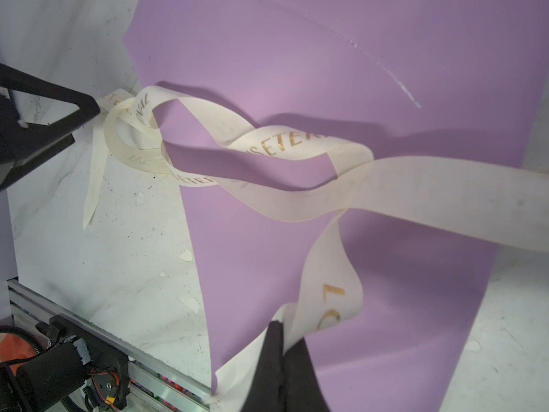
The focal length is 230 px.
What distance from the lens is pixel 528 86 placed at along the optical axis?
9.9 cm

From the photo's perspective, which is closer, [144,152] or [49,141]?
[49,141]

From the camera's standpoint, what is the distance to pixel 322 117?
128 mm

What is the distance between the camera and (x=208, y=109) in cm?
15.2

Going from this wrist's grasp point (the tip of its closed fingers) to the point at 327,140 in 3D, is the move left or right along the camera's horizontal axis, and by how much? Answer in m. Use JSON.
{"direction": "right", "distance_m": 0.026}

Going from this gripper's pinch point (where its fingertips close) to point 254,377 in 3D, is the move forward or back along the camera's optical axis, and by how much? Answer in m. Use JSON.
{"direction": "back", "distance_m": 0.028}

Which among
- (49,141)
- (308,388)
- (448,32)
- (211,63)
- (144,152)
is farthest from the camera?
(144,152)

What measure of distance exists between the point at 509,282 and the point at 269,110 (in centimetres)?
15.8

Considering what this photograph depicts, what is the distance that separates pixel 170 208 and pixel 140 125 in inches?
3.11

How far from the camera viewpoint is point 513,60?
9.8cm

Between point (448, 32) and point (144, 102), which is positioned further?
point (144, 102)

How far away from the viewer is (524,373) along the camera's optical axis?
12.0cm

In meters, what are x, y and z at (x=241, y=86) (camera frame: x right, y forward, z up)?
(-0.021, 0.143, 0.070)

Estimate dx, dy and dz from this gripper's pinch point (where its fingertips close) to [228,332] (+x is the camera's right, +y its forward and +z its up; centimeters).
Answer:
(-4.2, 11.0, -5.5)

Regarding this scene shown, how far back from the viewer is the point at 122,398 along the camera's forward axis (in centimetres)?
31.1

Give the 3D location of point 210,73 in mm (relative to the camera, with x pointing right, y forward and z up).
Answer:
(-42, 151, 81)

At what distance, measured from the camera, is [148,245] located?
0.854ft

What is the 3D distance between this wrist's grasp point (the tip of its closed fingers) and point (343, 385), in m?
0.106

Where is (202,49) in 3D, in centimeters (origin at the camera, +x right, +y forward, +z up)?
(-4.7, 15.0, 9.6)

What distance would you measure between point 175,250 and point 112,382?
0.700 ft

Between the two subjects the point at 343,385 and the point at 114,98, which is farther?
the point at 114,98

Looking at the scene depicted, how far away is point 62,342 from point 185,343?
26.9cm

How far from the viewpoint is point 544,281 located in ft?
0.366

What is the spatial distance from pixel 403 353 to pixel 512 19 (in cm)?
16.7

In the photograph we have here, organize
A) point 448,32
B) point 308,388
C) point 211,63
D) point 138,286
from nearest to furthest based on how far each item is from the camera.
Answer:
point 308,388 → point 448,32 → point 211,63 → point 138,286

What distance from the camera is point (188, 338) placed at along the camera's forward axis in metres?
0.246

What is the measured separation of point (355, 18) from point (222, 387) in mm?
296
